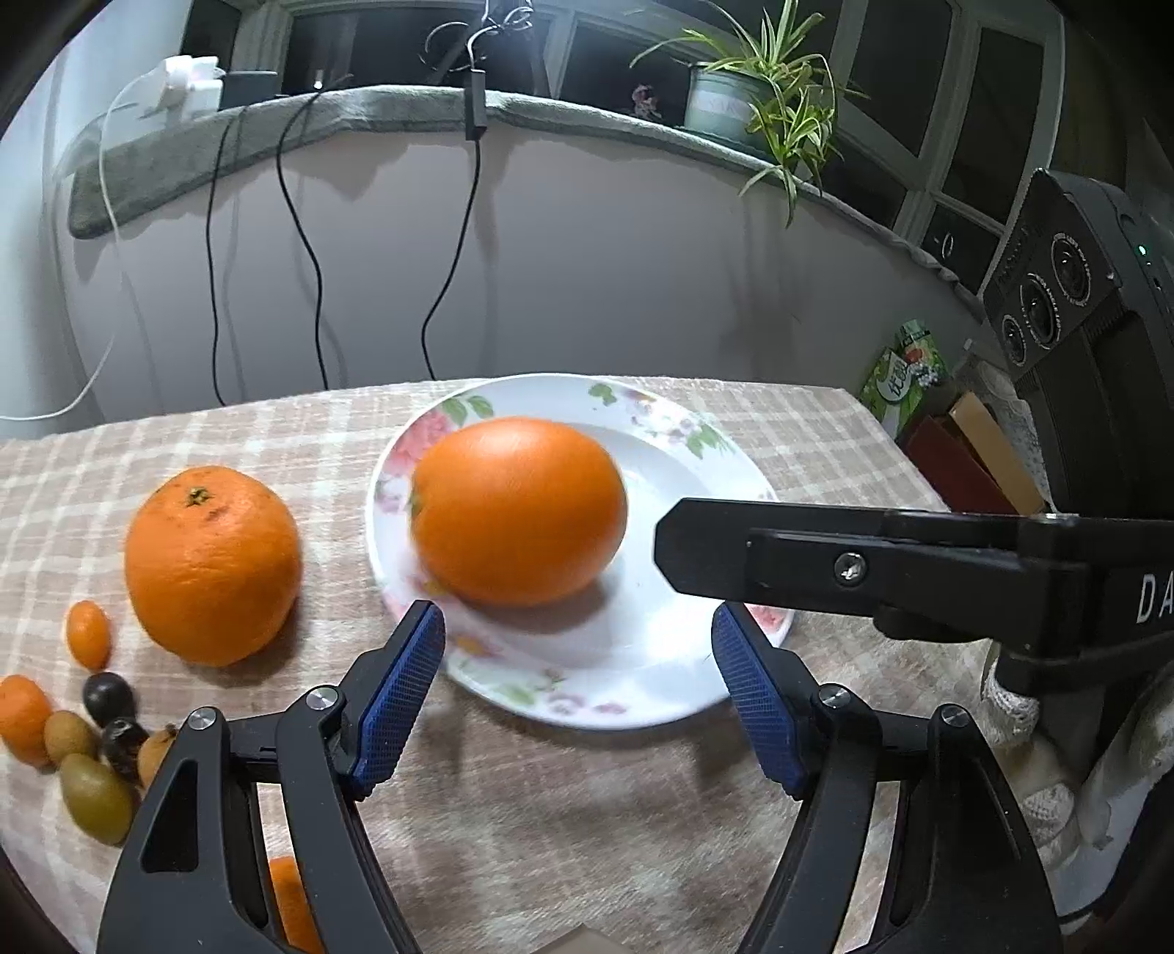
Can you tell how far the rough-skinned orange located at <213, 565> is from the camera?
10.3 centimetres
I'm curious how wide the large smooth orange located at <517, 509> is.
7.1 centimetres
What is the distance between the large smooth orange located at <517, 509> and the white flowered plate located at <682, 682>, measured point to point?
7.8 centimetres
